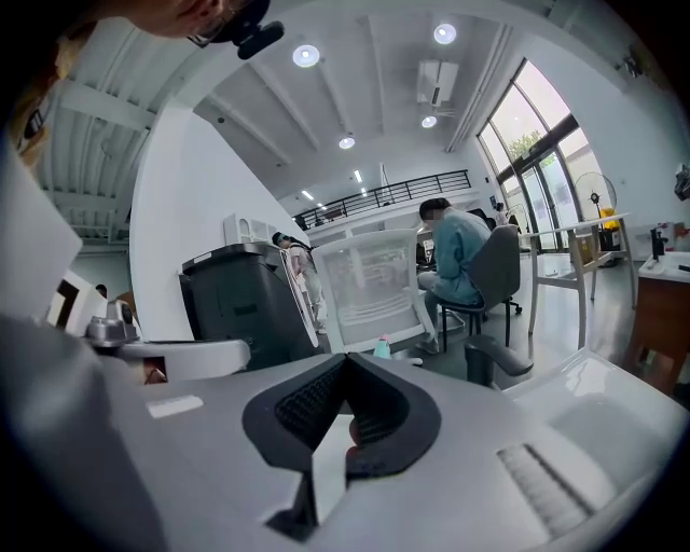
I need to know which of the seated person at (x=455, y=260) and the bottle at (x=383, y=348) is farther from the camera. the seated person
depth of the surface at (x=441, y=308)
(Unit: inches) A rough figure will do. 43in
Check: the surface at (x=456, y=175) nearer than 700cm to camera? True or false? true
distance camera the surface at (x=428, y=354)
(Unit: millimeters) 1071mm
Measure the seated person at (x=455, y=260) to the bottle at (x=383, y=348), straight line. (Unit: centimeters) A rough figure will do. 78cm
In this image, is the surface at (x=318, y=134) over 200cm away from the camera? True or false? true
